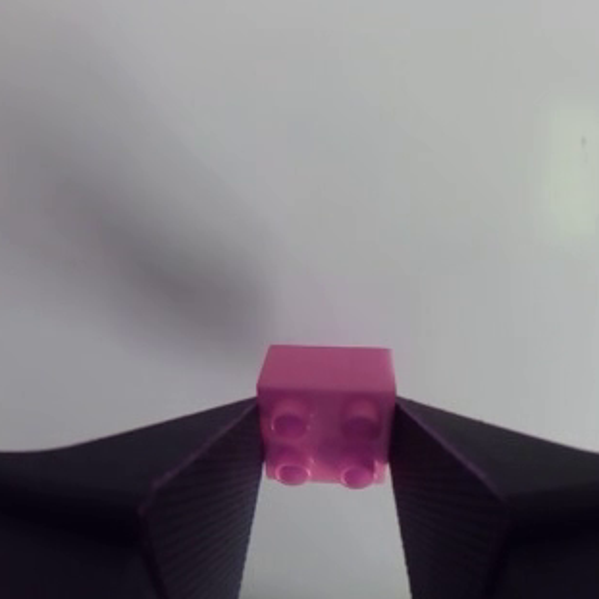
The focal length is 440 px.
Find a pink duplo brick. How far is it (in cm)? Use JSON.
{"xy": [324, 384], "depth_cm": 9.4}
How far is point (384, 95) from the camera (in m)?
0.12
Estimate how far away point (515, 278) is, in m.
0.13
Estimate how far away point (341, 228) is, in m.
0.13
